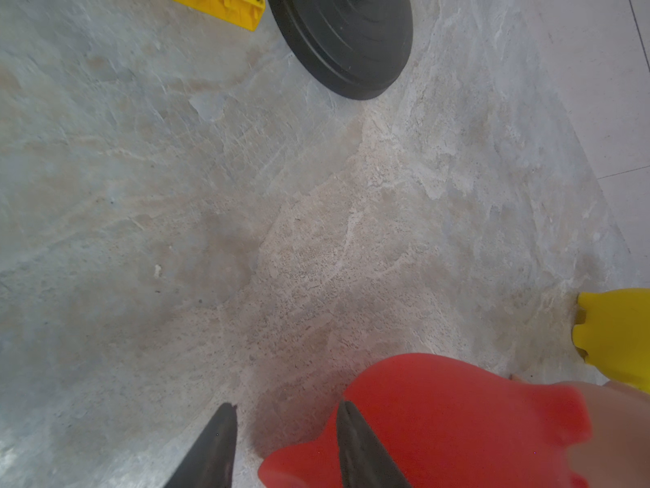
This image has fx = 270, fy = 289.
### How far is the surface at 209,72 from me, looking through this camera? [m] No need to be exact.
~0.13 metres

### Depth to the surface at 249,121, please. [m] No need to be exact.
~0.14 metres

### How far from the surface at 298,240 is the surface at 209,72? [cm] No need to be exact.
~9 centimetres

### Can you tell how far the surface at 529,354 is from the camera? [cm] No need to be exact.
~30 centimetres

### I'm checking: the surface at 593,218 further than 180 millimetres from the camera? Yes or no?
yes

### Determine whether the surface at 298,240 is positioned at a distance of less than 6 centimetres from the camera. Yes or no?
no

